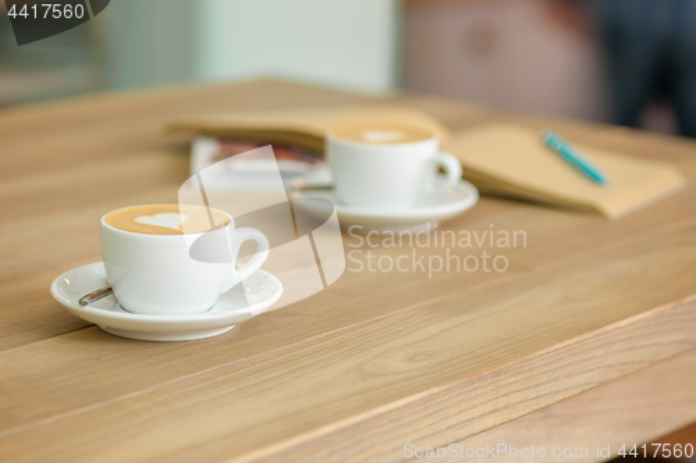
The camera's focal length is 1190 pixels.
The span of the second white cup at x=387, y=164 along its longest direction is 0.11 m.
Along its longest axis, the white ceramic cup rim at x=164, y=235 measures 0.08 m.
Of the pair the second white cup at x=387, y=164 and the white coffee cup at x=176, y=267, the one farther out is the second white cup.
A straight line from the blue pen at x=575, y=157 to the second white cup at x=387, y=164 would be 0.25 m long.
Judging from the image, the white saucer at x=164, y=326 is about 0.14 m long.
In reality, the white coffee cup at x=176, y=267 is 0.10 m wide.
